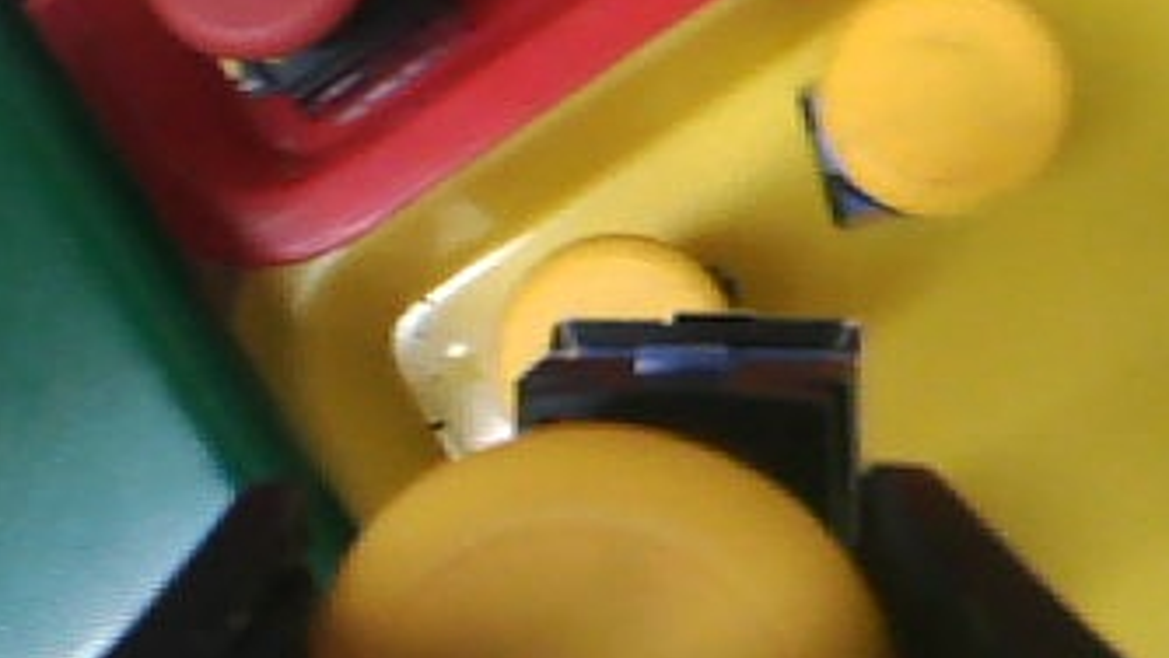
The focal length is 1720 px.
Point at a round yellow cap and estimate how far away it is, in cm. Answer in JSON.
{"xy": [624, 278], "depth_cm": 26.1}
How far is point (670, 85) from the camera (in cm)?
32.6
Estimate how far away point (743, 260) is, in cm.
33.5
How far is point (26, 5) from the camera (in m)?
0.297
